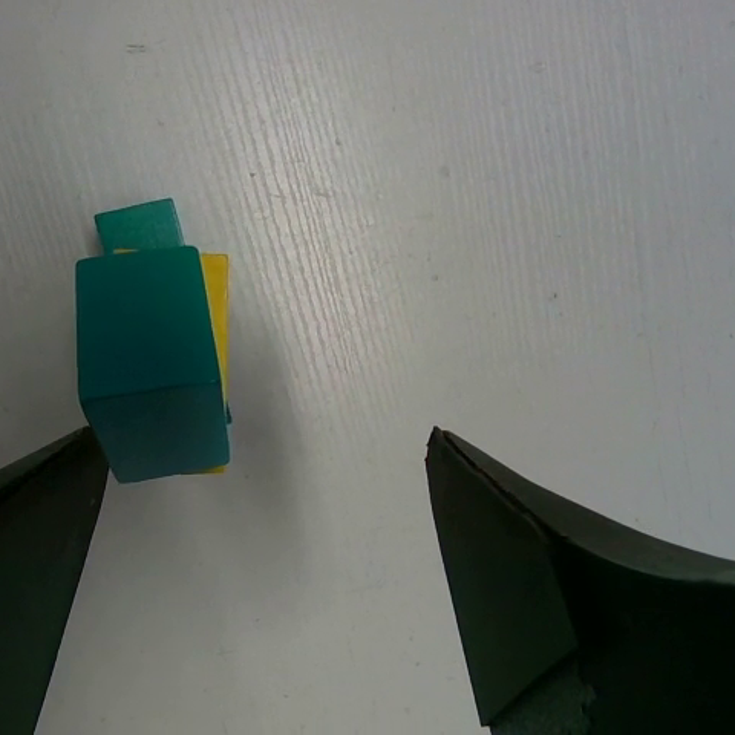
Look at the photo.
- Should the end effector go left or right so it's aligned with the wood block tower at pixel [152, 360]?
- left
